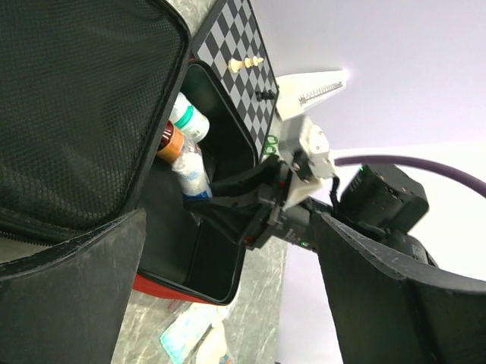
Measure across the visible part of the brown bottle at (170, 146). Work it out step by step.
Actual size ~ 4.3 cm
Edges: (166, 161), (176, 127)
Size in the image = sqrt((176 - 166)**2 + (161 - 127)**2) = 35 px
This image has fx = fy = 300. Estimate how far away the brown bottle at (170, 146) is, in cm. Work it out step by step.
Depth = focal length * actual size / size in the image = 300 * 4.3 / 35 = 36.9 cm
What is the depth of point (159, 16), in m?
0.289
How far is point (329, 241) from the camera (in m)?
0.126
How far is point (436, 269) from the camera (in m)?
0.082
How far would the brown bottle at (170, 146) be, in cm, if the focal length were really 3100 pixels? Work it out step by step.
Depth = focal length * actual size / size in the image = 3100 * 4.3 / 35 = 380.9 cm
